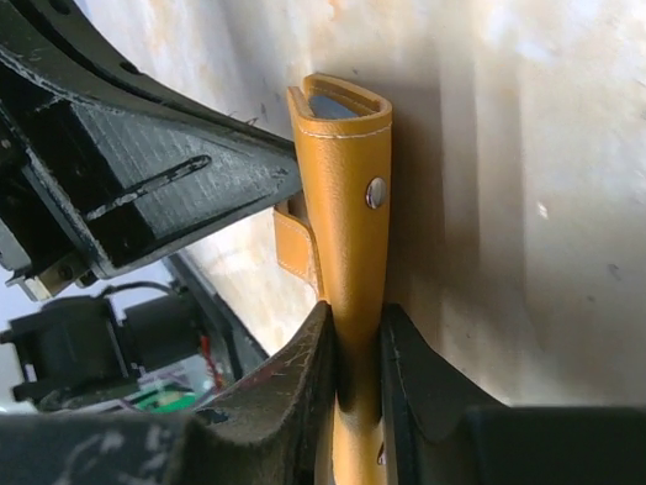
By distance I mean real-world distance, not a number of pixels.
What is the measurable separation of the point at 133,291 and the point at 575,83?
51.2cm

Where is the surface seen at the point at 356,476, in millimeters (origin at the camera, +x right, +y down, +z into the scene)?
(9, 62, 142)

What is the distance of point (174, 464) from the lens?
0.109 feet

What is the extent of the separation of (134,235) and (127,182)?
0.020 m

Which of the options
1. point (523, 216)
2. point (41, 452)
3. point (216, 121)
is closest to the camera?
point (41, 452)

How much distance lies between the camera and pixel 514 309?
12.0 centimetres

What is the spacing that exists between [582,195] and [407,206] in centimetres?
6.0

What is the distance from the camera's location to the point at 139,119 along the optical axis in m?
0.181

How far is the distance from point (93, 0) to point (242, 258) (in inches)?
15.99

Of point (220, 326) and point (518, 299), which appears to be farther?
point (220, 326)

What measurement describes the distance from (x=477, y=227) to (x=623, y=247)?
0.126 ft

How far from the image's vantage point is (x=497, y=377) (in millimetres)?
134

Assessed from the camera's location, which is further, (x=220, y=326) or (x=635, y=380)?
(x=220, y=326)

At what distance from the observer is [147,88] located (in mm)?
196

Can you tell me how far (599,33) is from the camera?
0.263ft

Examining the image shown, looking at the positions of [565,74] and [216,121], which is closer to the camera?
[565,74]

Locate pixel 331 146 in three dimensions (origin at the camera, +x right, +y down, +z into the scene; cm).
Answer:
(0.2, -1.9, 10.8)

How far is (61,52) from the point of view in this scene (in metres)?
0.189

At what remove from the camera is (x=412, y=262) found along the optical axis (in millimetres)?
154

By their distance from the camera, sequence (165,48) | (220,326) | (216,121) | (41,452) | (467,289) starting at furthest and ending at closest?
(220,326) → (165,48) → (216,121) → (467,289) → (41,452)

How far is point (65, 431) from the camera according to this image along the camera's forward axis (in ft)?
0.113

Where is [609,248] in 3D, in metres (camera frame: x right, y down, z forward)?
(0.051, 0.001, 0.091)
